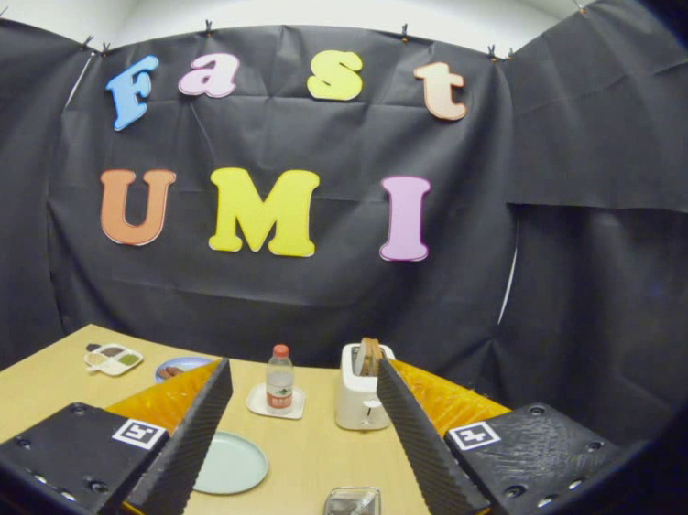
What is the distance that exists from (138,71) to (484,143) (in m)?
1.448

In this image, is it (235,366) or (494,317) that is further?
(494,317)

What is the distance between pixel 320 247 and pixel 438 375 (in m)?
0.689

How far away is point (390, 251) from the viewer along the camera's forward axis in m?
0.941

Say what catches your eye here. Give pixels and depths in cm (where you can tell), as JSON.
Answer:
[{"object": "small silvery square holder", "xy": [351, 508]}, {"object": "blue dish", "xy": [181, 364], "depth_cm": 70.3}, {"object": "white toaster", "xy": [360, 386], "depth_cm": 53.4}, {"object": "pale green plate", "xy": [231, 462]}, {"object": "plastic bottle", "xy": [279, 379], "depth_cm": 56.1}, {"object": "wooden table", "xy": [37, 386]}]

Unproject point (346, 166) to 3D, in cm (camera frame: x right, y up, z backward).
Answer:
(1.3, 33.6, -90.9)

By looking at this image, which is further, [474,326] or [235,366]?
[474,326]

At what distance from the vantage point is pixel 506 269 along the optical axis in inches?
36.55

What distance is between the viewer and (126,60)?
0.732 meters

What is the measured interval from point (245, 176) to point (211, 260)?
13.34 inches

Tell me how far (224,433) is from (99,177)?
1105mm

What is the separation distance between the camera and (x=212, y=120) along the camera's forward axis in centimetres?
84.0

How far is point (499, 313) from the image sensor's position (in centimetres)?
94.5

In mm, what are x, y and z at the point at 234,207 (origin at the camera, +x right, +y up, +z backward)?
(-348, 183, -889)

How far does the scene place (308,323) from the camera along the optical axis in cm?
94.5

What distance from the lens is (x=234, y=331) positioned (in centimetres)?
93.2

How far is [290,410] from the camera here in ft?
1.966
